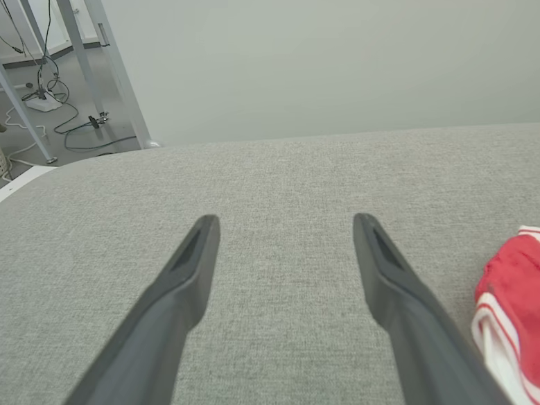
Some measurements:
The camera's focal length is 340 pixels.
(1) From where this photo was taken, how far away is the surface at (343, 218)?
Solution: Around 8.9 inches
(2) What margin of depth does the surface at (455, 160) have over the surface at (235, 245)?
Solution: Around 2.0 inches
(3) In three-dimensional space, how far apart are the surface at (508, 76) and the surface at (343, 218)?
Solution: Around 17.5 inches
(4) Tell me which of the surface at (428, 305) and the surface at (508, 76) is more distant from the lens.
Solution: The surface at (508, 76)
